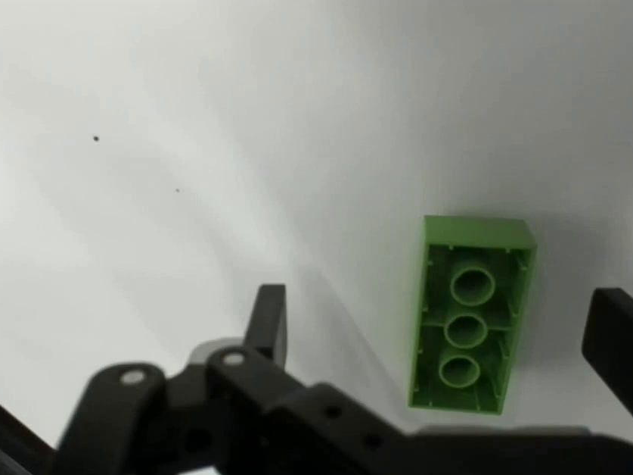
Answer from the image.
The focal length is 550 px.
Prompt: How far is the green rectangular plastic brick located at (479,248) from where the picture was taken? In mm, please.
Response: Approximately 171 millimetres.

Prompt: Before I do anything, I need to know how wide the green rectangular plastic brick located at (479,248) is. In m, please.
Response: Just about 0.031 metres.

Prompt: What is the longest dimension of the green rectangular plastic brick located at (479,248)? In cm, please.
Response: Looks like 6.5 centimetres.

